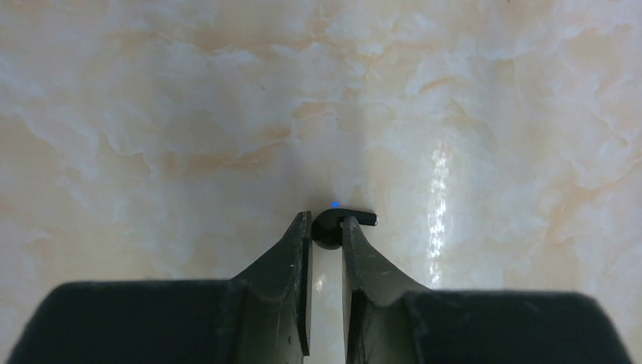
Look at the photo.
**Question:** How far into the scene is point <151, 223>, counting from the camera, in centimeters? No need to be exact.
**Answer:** 15 centimetres.

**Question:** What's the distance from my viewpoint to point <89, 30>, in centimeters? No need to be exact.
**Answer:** 13 centimetres.

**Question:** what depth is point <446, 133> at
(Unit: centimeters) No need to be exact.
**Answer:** 15 centimetres.

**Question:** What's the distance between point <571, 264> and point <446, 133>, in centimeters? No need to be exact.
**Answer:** 11 centimetres.

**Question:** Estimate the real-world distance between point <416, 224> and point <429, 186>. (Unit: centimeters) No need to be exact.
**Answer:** 2 centimetres.

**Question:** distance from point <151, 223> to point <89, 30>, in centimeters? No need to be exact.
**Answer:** 8 centimetres.

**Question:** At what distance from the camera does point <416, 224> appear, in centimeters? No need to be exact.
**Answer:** 16 centimetres.

